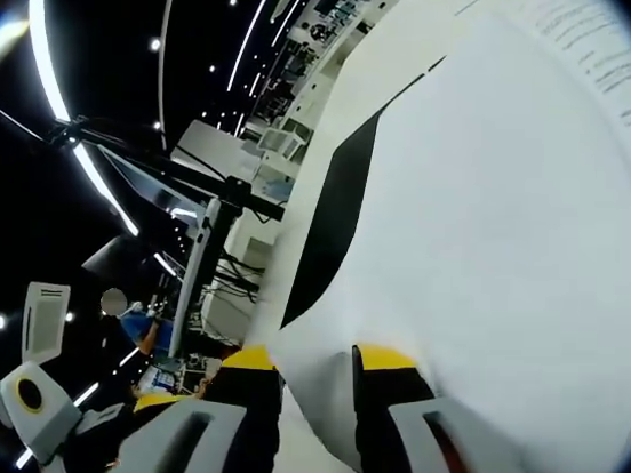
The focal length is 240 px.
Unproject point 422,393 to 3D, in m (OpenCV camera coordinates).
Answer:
(0.037, 0.053, 0.064)

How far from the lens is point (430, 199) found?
12.4cm

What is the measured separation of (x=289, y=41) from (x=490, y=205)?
568.3 cm

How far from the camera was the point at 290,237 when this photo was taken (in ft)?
1.212

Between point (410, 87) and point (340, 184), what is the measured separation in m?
0.136

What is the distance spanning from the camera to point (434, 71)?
0.530 feet

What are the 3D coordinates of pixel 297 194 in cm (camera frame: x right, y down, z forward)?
(-3.3, -7.8, 44.4)

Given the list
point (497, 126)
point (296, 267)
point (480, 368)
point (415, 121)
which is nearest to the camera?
point (480, 368)

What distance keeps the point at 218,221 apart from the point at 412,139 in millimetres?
310

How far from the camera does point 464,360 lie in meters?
0.068

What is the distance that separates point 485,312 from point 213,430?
9.4 centimetres

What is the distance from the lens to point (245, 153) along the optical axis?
4.122 meters

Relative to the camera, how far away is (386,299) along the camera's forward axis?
0.411 ft

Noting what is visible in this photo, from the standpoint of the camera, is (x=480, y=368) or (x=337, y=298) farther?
(x=337, y=298)

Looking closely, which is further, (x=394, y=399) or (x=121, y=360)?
(x=121, y=360)

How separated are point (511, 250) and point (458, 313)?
0.107ft

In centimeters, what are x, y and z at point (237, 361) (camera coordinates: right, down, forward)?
(-2.9, 4.7, 7.8)

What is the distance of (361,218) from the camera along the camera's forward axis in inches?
7.59

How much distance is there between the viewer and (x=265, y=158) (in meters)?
3.280

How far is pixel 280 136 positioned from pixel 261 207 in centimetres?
270.4

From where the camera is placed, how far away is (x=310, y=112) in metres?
2.420

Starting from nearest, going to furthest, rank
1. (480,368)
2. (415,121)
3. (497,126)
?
(480,368) < (497,126) < (415,121)

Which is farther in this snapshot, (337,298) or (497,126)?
(337,298)
